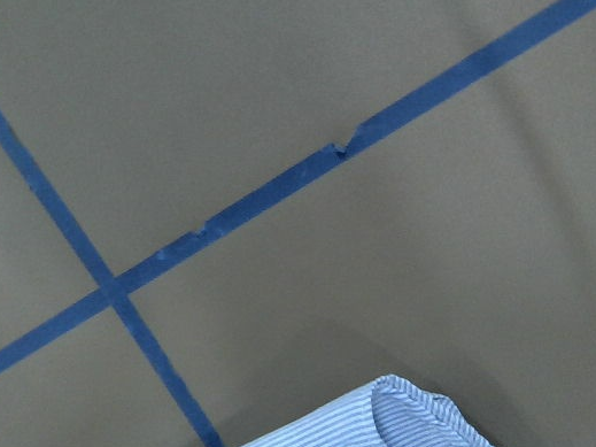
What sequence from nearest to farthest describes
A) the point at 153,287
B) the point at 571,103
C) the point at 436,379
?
the point at 571,103, the point at 436,379, the point at 153,287

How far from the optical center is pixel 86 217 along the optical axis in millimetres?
249

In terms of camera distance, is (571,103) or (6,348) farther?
(6,348)

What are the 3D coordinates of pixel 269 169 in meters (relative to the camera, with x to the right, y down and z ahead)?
(-0.012, -0.023, 0.227)

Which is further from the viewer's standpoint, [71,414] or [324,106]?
[71,414]

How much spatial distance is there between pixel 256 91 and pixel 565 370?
0.17 meters

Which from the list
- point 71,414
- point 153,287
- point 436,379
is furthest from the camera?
point 71,414

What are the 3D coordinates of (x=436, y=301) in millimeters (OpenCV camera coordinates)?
(59, 33, 222)

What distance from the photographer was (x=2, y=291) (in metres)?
0.26

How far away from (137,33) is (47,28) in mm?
42

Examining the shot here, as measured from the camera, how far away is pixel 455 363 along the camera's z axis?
0.22 meters

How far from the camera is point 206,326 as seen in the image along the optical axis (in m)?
0.25

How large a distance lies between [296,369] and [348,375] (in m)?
0.02

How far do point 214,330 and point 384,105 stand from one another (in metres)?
0.13

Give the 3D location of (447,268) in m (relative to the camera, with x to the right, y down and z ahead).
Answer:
(0.062, 0.019, 0.219)

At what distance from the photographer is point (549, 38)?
0.20 m

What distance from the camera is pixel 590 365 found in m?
0.21

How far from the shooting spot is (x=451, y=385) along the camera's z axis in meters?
0.23

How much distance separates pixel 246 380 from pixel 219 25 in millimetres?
157

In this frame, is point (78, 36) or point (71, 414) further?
point (71, 414)

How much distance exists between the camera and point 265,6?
8.50 inches

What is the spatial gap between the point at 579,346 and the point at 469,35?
0.13m

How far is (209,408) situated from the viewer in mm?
253
